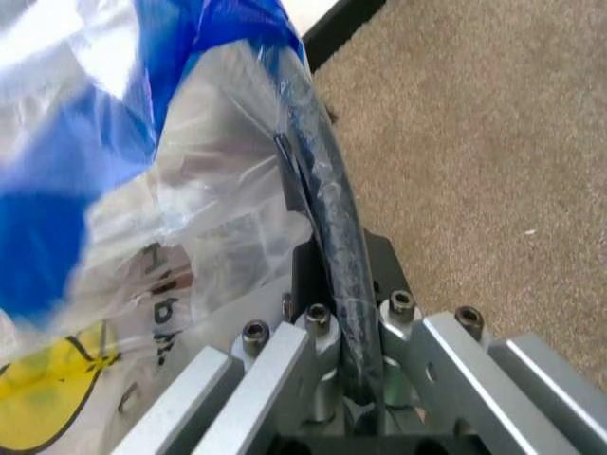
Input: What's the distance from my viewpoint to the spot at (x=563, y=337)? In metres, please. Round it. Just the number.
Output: 0.28
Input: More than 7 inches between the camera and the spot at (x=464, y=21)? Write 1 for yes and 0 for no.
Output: 1
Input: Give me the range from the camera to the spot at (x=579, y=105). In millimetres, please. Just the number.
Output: 306
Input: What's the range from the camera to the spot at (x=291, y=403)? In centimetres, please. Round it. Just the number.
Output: 7
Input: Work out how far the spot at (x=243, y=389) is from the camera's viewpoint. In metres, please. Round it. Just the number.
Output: 0.07
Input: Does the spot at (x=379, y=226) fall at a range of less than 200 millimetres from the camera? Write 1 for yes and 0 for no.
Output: 0
